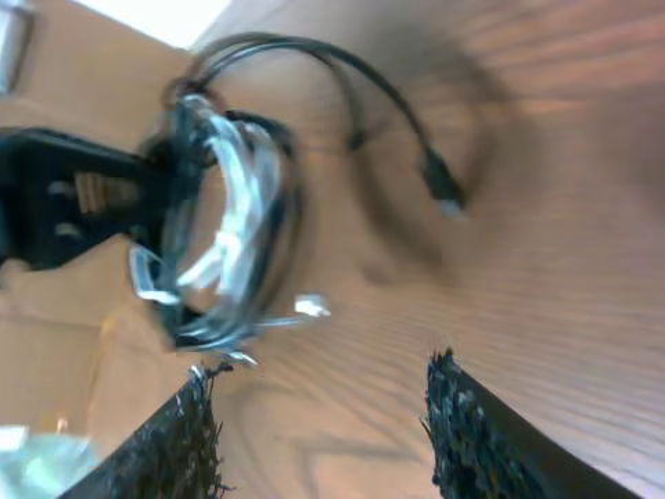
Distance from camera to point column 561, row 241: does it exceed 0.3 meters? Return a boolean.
False
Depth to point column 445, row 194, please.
About 26.4 centimeters
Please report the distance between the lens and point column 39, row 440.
About 82.3 centimeters
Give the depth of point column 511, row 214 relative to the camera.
About 22.8 centimeters
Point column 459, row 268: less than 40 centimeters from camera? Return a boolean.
True
